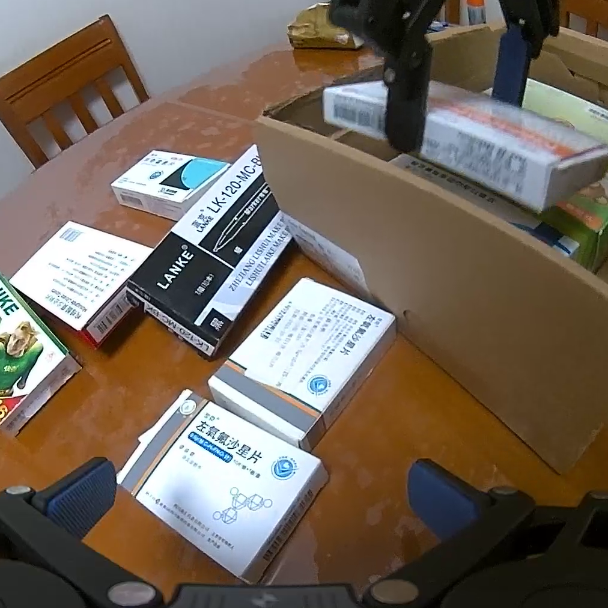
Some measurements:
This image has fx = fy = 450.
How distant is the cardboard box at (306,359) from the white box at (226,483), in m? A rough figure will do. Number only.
0.07
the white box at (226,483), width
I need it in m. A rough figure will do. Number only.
0.06
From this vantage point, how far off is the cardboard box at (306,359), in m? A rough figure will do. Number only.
0.21
